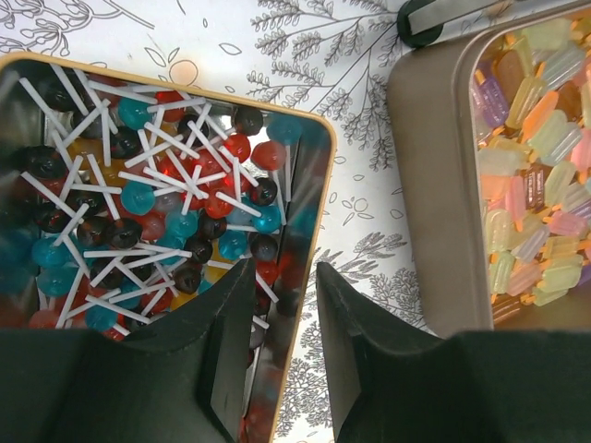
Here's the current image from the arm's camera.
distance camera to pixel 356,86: 185 millimeters
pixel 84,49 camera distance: 151 millimeters
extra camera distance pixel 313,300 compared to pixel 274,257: 30 millimeters
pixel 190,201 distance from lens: 161 millimeters
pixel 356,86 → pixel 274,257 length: 97 millimeters
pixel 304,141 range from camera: 171 millimeters
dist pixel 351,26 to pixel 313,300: 148 millimeters
